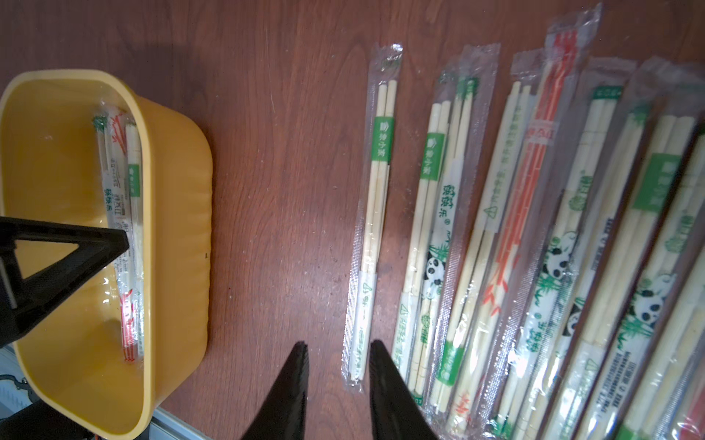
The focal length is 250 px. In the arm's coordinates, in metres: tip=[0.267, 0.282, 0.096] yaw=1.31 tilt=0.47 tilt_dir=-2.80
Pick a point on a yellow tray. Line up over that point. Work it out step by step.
Yellow tray: pixel (108, 393)
Where the gripper would land: (376, 286)
Gap right in the picture ≈ -0.216 m
Gap up in the picture ≈ -0.097 m
Picture right, in the arm's axes = (cos(yaw), sin(yaw)) = (cos(1.31), sin(1.31)) = (0.258, 0.966)
Picture up, in the arm's axes = (-sin(yaw), cos(yaw)) = (-0.966, 0.258)
Move = gap right × picture right + gap up × picture up = -0.216 × (0.258, 0.966) + (-0.097) × (-0.966, 0.258) = (0.038, -0.234) m
Target = tip + move = (0.267, 0.282) + (0.038, -0.234) = (0.305, 0.048) m
Distance to move = √(0.038² + (-0.234)²) = 0.237 m
Lined up before moving (within 0.02 m)? 0.237 ≥ 0.02, so no
